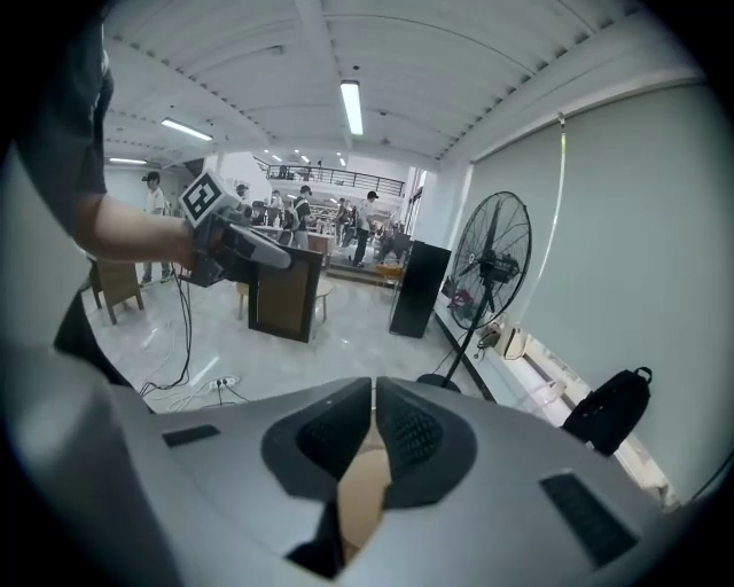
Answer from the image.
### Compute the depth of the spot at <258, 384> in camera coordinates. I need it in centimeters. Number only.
93.4

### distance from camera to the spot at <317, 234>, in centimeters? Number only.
339.4

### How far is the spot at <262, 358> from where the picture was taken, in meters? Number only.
1.143

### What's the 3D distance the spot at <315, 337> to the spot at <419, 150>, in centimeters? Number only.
381.1

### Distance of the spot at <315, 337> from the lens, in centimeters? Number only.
156.3

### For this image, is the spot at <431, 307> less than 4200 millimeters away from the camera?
Yes.

